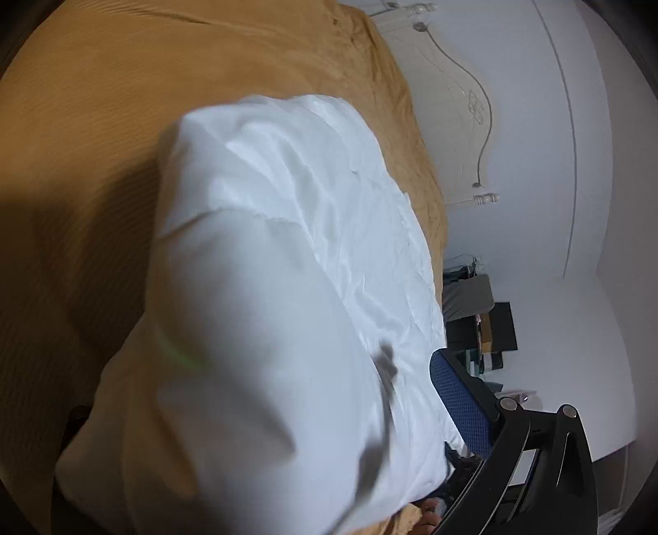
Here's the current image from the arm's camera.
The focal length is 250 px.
| distant one of the surface at (429, 72), the white ornate headboard located at (452, 115) | the white ornate headboard located at (452, 115) |
